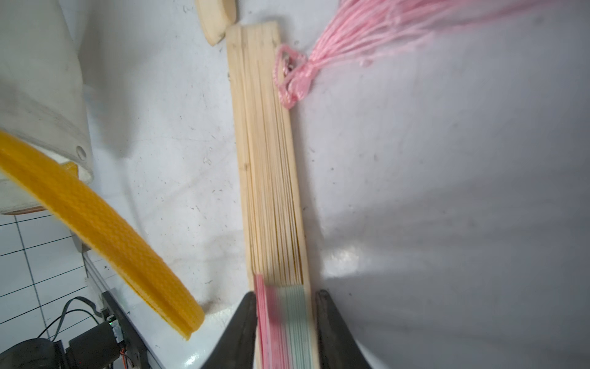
EE vertical move in image to aim at the pink-and-green fan @ x=271, y=175	up
